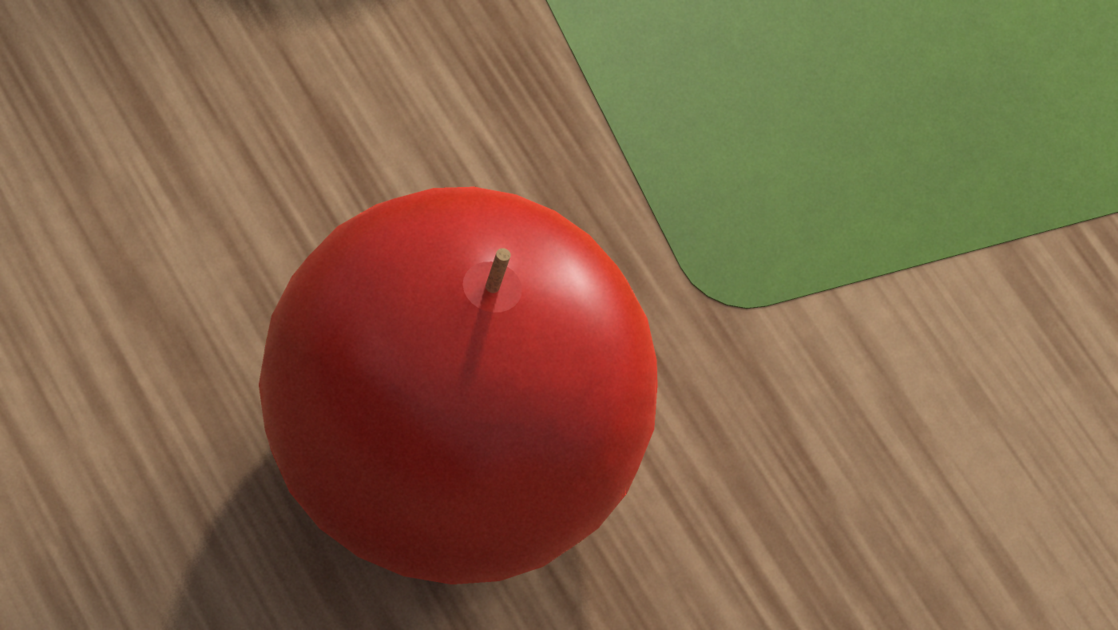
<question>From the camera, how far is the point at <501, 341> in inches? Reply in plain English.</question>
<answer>I'd estimate 18.5 inches.</answer>
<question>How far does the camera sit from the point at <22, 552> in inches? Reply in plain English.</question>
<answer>Around 19.7 inches.</answer>
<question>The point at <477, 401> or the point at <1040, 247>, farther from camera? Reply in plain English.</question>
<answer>It's the point at <1040, 247>.</answer>
